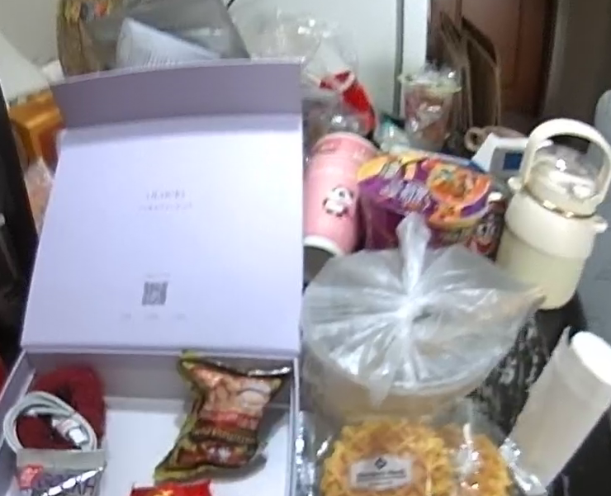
camera-to-point 78,389 distance (millimeters) = 337
lens-to-point 420,251 distance (millimeters) = 387
point 595,181 to point 420,251 straight line (millimeters) = 221
point 78,389 to point 301,460 dist (millimeters) = 173
Euclidean point 352,306–point 424,221 (millimeters) = 128
depth separation point 301,460 to point 203,157 (millimeters) = 101
depth offset point 424,221 relative to point 352,306 (millimeters) = 84
